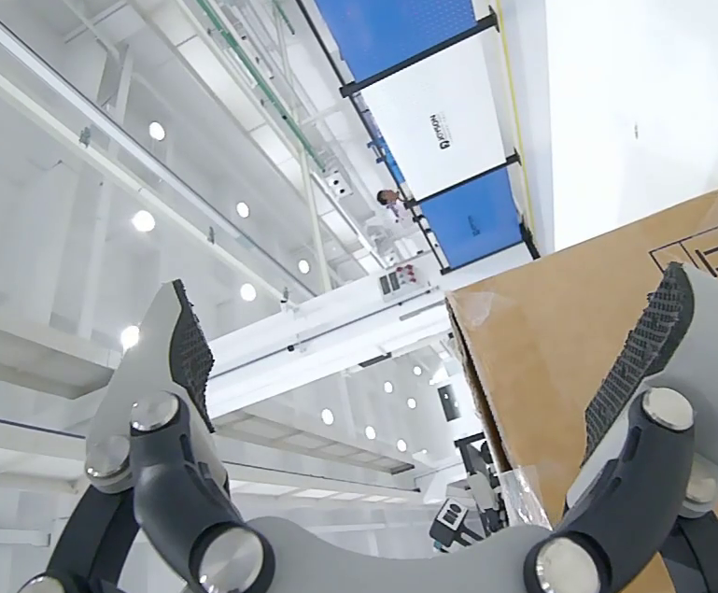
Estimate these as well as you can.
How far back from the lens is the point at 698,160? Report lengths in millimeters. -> Looks like 207 mm.
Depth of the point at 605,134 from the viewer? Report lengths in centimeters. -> Depth: 32 cm.
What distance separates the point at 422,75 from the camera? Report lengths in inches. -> Maybe 120 in.
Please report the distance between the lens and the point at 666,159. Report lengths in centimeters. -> I'd estimate 24 cm.
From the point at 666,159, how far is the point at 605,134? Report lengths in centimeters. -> That's roughly 9 cm.
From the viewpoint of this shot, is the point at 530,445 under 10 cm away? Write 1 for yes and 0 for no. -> 0
